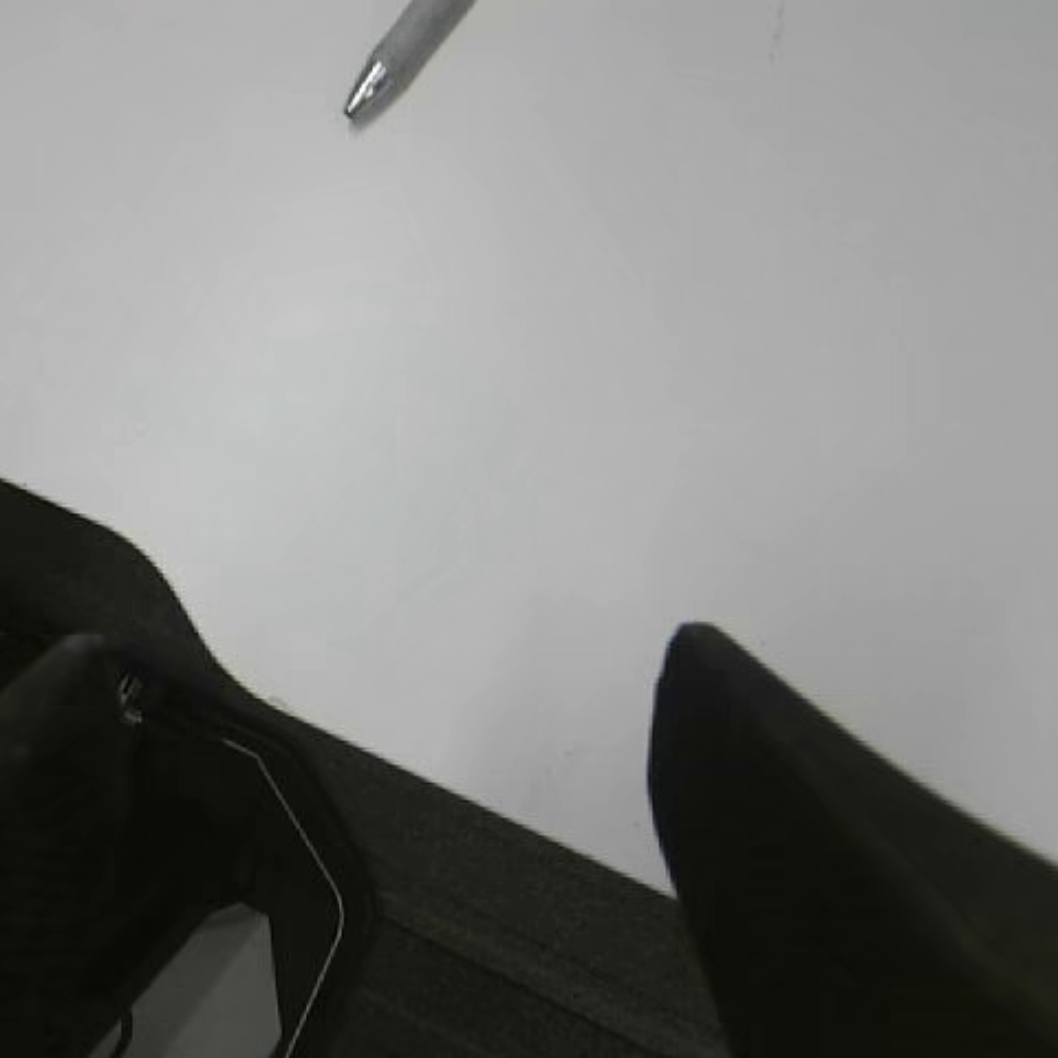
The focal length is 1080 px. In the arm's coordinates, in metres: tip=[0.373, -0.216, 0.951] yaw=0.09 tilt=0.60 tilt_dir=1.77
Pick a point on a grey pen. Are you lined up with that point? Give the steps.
Grey pen: pixel (400, 56)
Spot straight below the gripper: (425, 689)
Gap right in the image ≈ -0.004 m
Gap up in the image ≈ 0.176 m
Image right, in the arm's axes = (cos(yaw), sin(yaw)) = (cos(0.09), sin(0.09)) = (0.996, 0.090)
Image up, in the arm's axes = (-sin(yaw), cos(yaw)) = (-0.090, 0.996)
Move = gap right * image right + gap up * image up = -0.004 * (0.996, 0.090) + 0.176 * (-0.090, 0.996) = (-0.020, 0.175) m
Target = tip + move = (0.373, -0.216) + (-0.020, 0.175) = (0.353, -0.041) m
Length of the move = sqrt((-0.020)^2 + 0.175^2) = 0.176 m
Lined up (within 0.02 m)? 0.176 >= 0.02, so no
